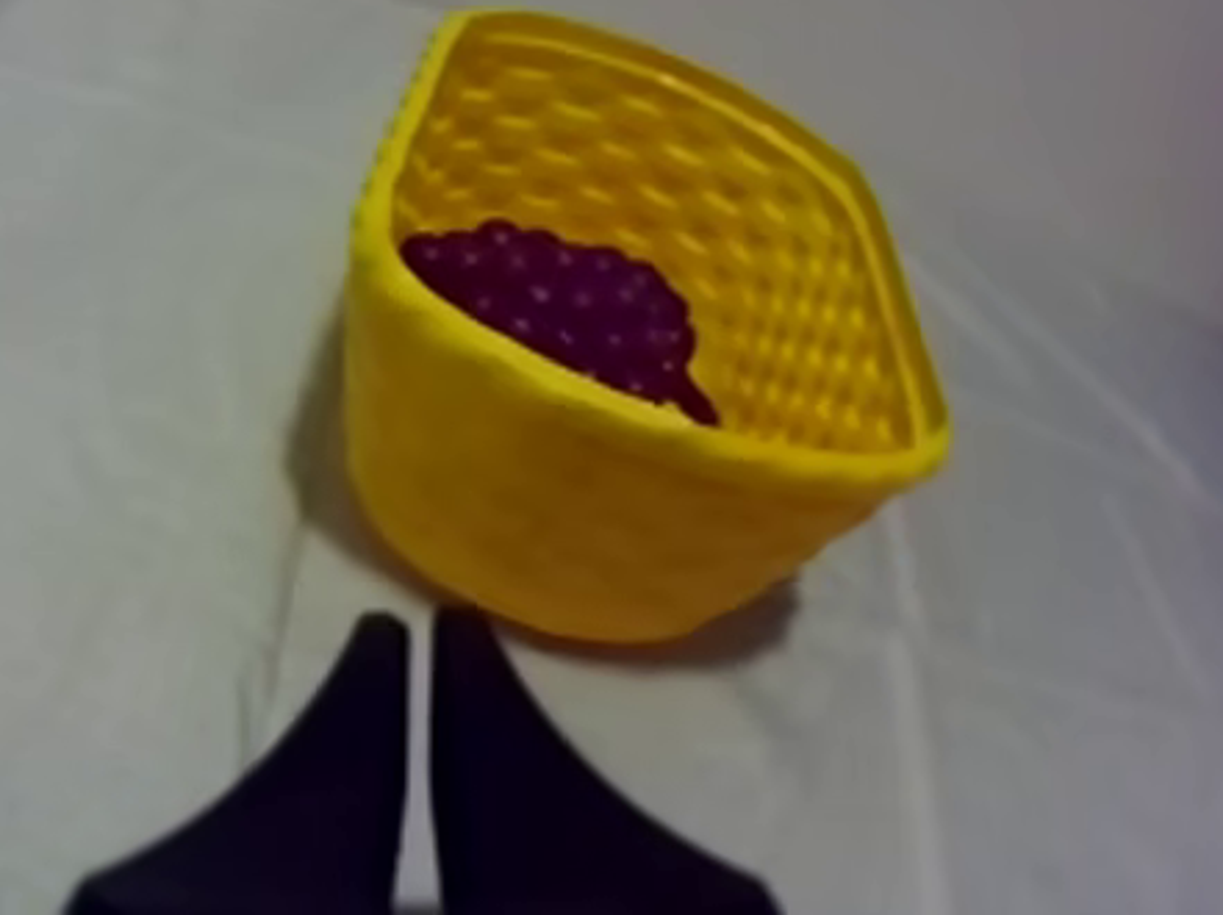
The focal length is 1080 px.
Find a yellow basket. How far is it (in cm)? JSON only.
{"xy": [597, 514], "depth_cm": 27.0}
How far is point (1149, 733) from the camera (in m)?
0.367
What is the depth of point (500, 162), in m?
0.428
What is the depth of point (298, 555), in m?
0.321
